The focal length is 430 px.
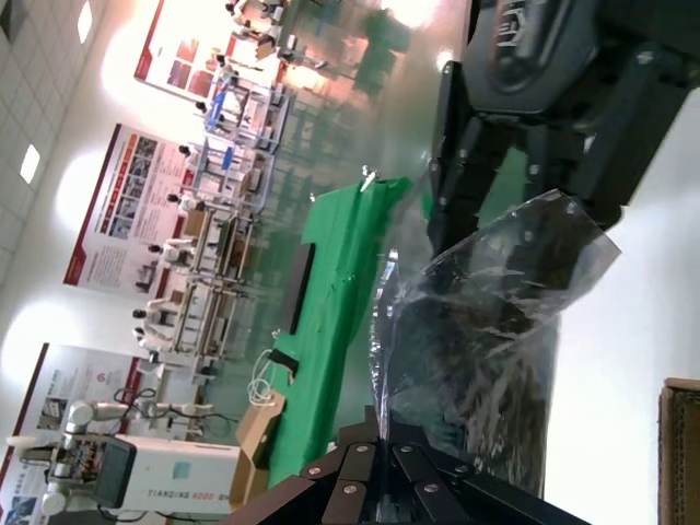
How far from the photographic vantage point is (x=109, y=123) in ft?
28.54

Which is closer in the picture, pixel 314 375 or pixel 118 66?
pixel 314 375

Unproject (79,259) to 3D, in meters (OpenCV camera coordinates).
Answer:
(-5.303, -0.016, 8.389)

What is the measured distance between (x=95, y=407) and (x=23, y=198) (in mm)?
7555

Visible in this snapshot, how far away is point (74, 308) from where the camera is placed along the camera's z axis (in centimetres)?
833.5

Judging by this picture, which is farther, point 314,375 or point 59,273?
point 59,273

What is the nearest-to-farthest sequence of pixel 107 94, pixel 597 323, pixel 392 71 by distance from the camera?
pixel 597 323 < pixel 392 71 < pixel 107 94

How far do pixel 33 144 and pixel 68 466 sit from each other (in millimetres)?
7697

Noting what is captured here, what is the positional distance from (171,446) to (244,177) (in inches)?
253.75

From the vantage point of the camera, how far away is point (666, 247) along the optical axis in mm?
429

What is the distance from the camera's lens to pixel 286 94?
8.37m

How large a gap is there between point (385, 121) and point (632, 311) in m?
3.17

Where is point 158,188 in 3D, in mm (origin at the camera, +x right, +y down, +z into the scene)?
(-3964, -1500, 8908)

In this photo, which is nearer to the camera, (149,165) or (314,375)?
(314,375)

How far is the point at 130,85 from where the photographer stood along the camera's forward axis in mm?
8817

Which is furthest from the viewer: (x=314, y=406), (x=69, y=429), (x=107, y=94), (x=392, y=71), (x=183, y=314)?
(x=107, y=94)

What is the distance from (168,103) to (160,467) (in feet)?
28.54

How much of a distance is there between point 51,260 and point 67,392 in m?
2.56

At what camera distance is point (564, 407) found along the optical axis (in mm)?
490

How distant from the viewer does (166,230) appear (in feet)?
29.36

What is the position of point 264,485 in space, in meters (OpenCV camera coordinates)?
(-0.261, 0.698, 1.324)

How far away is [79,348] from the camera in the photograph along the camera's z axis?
27.165 feet

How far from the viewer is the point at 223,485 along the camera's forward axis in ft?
7.15
